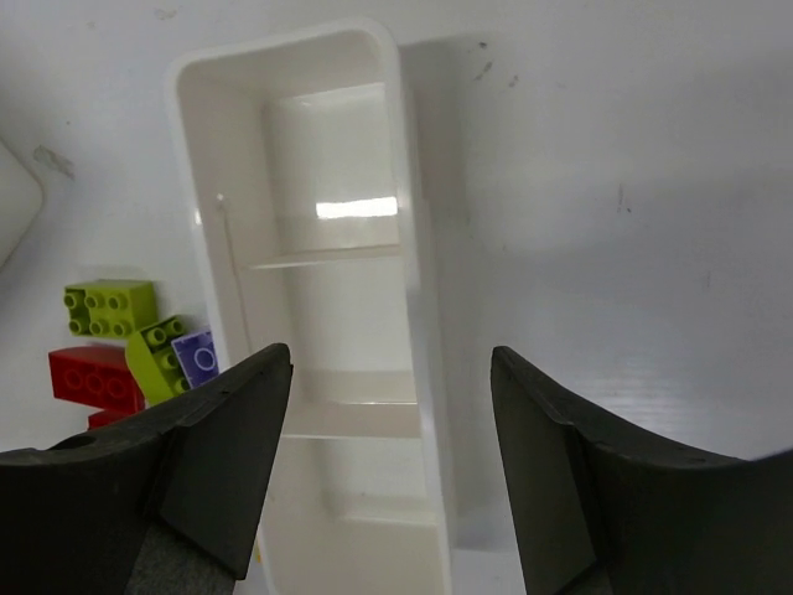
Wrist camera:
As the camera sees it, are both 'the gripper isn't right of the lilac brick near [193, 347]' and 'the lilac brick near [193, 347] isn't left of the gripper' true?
no
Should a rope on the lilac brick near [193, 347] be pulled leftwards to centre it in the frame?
no
